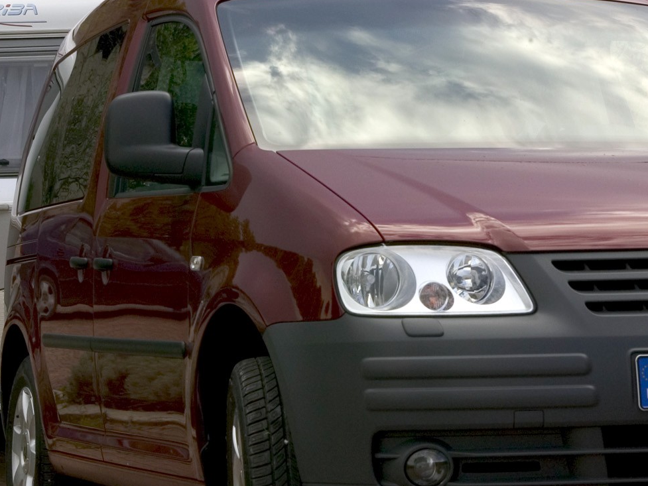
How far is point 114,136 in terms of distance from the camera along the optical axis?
5.93m

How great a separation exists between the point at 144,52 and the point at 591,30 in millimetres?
1454

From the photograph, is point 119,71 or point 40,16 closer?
point 119,71

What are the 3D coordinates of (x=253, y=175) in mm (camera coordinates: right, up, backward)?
(-189, 180, -5636)

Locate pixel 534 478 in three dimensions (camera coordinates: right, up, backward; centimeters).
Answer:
(51, -57, -515)

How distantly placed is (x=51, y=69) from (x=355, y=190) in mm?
3313

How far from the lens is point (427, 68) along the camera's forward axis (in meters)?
6.22

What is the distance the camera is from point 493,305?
5090 mm

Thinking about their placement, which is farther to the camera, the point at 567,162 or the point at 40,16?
the point at 40,16

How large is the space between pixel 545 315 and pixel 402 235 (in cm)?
39

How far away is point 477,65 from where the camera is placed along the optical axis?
6.29 m

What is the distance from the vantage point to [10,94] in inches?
430

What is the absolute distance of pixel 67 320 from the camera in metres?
7.18

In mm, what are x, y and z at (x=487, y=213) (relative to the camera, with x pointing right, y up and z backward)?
(403, 72, -5211)

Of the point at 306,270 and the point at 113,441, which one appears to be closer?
the point at 306,270

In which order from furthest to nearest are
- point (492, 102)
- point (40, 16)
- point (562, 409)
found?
1. point (40, 16)
2. point (492, 102)
3. point (562, 409)

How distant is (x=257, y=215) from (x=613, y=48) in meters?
1.62

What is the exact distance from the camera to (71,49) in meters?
8.06

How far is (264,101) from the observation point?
6.01 meters

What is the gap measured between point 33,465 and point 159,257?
201cm

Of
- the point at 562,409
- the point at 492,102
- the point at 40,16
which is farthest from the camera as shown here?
the point at 40,16

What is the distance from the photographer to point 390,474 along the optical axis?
5.12 metres

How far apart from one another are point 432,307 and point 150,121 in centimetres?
124
